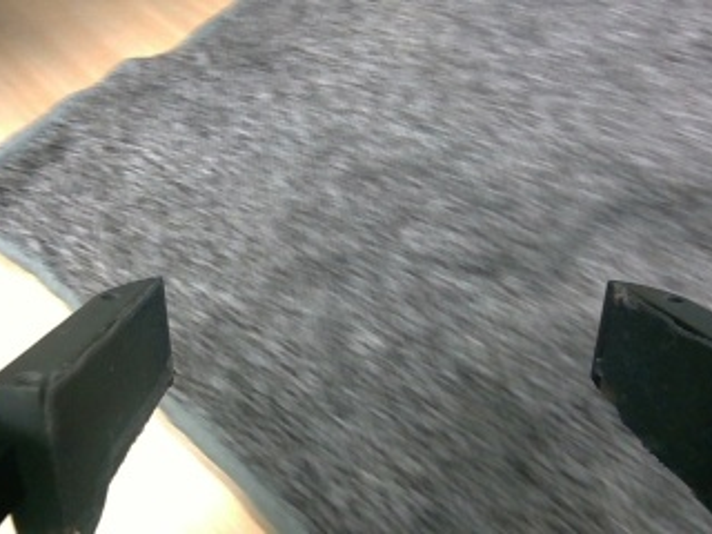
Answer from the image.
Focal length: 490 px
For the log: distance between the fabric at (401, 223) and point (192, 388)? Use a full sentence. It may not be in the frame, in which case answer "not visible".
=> From the fabric at (401, 223) to point (192, 388) it is 7.6 cm.
